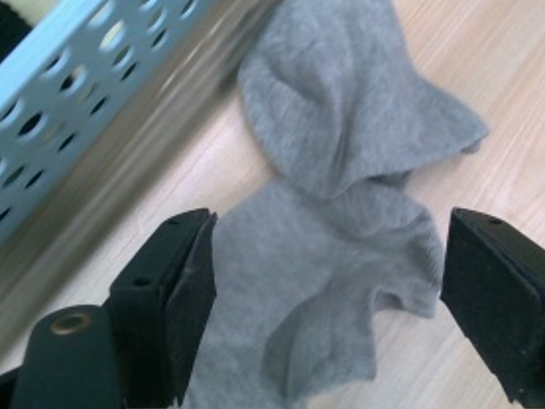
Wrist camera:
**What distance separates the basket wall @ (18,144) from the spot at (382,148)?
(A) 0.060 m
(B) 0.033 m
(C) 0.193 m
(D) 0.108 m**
D

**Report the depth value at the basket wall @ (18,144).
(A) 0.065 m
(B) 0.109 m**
B

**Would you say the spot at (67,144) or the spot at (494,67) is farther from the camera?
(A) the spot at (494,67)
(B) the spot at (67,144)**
A

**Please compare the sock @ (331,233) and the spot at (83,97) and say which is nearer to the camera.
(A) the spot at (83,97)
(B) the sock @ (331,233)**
A

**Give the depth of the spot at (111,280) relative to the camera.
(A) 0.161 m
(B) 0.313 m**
A

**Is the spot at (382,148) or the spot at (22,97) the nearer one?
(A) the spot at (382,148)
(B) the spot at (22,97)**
B

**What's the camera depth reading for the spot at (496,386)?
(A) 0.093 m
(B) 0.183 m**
B

